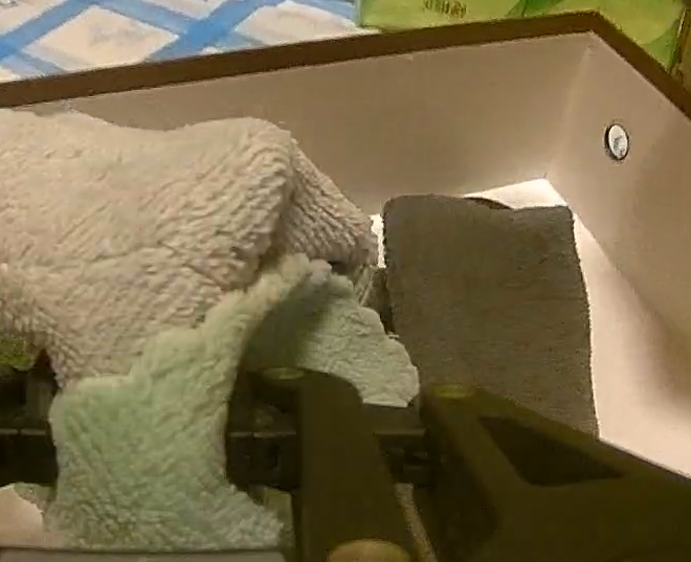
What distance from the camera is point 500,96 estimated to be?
41.2cm

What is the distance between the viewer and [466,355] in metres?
0.316

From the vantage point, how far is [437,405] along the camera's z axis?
100 millimetres

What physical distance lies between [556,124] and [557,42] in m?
0.058

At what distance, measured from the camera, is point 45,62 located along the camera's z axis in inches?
20.20

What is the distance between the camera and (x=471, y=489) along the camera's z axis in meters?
0.083

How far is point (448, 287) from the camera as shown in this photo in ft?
1.054

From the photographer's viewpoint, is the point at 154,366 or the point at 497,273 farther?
the point at 497,273

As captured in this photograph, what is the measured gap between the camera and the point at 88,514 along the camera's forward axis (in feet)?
0.333

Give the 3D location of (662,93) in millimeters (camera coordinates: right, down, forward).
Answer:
(167, -87, 372)

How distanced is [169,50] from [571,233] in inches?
13.54

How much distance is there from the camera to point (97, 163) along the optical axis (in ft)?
0.383

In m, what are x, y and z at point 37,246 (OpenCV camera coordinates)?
(-0.044, -0.004, 0.107)

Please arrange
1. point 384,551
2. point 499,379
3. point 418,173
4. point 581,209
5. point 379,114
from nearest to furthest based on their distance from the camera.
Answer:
point 384,551, point 499,379, point 379,114, point 418,173, point 581,209

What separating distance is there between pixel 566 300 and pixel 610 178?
142mm

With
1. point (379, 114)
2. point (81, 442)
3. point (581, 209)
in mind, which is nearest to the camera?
point (81, 442)

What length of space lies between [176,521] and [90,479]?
0.013 metres

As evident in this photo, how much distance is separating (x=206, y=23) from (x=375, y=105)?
9.99 inches

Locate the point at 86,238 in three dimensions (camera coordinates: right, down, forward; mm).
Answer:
(-37, -6, 108)

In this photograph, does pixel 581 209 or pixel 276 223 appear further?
pixel 581 209

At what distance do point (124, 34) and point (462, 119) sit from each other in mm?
284

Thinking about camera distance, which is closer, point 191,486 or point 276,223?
point 191,486

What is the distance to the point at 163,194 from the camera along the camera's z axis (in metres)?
0.113
